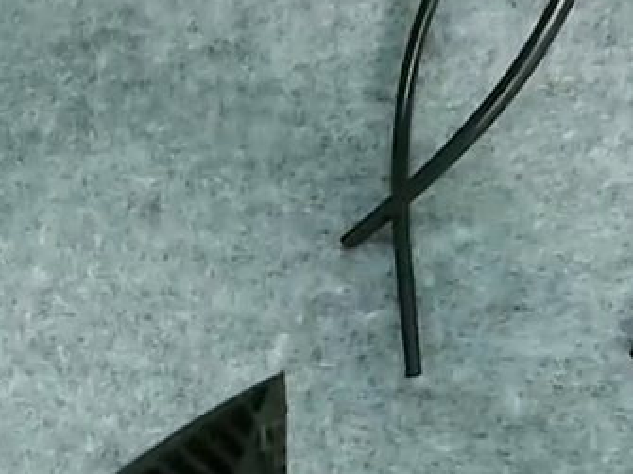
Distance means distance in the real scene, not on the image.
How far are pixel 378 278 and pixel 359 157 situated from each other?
2.9 cm

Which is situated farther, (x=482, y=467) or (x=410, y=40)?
(x=482, y=467)

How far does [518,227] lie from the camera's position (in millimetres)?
197

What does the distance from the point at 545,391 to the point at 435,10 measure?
0.09 m

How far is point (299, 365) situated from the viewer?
0.674 ft

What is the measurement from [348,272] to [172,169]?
4.8 cm

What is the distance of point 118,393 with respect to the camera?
0.21m

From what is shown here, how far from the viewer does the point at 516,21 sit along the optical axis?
190 millimetres

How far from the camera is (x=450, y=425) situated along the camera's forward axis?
0.21m

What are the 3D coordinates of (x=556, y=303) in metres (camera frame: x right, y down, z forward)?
(0.056, 0.016, 0.199)

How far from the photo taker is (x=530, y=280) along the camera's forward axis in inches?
7.83

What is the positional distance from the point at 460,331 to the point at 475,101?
0.176ft

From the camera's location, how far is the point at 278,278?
20.2cm

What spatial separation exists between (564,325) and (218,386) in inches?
3.32

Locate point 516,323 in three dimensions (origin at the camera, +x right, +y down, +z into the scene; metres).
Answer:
(0.047, 0.021, 0.201)

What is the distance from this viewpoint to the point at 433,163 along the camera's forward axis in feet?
0.59

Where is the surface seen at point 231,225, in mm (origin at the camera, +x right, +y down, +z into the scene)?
(-20, -3, 200)

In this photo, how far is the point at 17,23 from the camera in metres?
0.20

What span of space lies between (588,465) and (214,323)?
98mm

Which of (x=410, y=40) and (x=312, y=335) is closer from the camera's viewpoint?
(x=410, y=40)
